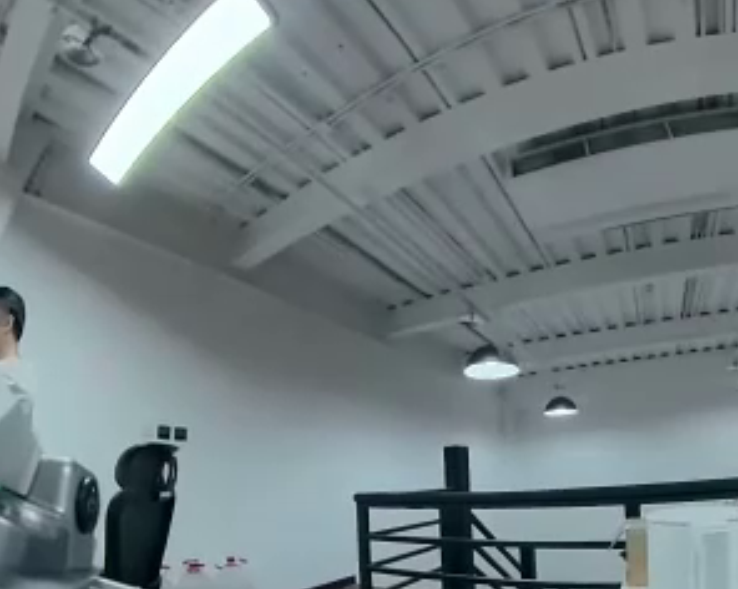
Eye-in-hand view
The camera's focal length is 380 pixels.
Input: Hey, which is nearer the camera, pixel x=213, y=305 or pixel x=629, y=350?
(a) pixel x=213, y=305 (b) pixel x=629, y=350
Output: a
Input: Hey, which is nearer the camera, pixel x=292, y=510 or pixel x=689, y=440?
(a) pixel x=292, y=510 (b) pixel x=689, y=440
Output: a
Input: Tell me how far it is between pixel x=629, y=350 and pixel x=691, y=368.
(a) 2.0 m (b) 1.1 m (c) 3.7 m
Output: b
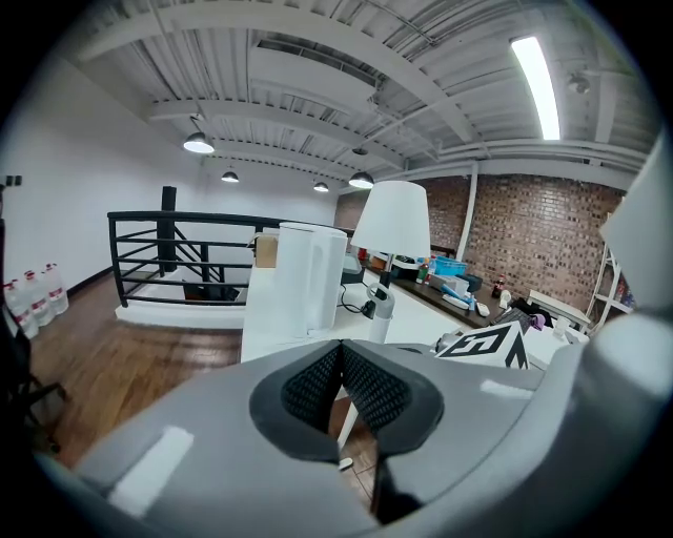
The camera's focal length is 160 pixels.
Input: Hey, which is nearer the camera, pixel x=399, y=216 or pixel x=347, y=271?
(a) pixel x=347, y=271 (b) pixel x=399, y=216
Output: b
Input: Hey, which is nearer the camera, pixel x=452, y=174 or pixel x=304, y=156?
(a) pixel x=452, y=174 (b) pixel x=304, y=156
Output: a
Input: Tell me how far it is between pixel x=347, y=271 and pixel x=272, y=146.
(a) 4.8 m (b) 3.3 m (c) 10.1 m (d) 7.0 m
Output: a
